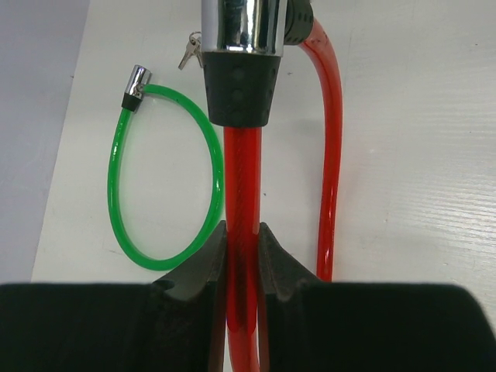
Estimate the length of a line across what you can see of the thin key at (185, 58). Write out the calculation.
True size ≈ 3.7 cm
Edge pixels: (181, 69), (195, 40)
Size in the image = sqrt((195 - 181)^2 + (69 - 40)^2) = 32 px
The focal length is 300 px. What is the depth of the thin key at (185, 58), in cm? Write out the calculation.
Depth = focal length * true size / size in the image = 300 * 3.7 / 32 = 34.7 cm
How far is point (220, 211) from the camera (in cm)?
30.4
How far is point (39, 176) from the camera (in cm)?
47.4
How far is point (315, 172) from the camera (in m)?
0.264
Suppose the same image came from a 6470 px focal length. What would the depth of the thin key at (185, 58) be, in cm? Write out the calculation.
Depth = focal length * true size / size in the image = 6470 * 3.7 / 32 = 748.1 cm
